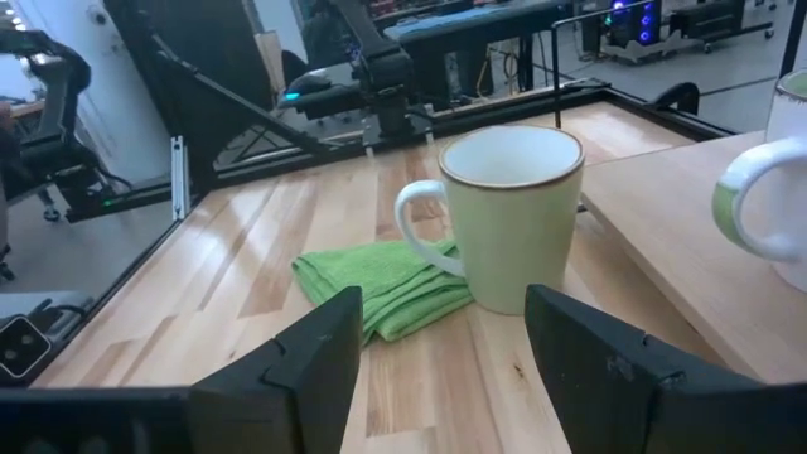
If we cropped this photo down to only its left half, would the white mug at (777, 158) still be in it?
no

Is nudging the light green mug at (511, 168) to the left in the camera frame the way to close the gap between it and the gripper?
yes

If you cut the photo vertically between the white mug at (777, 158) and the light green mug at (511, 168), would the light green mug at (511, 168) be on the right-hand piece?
no

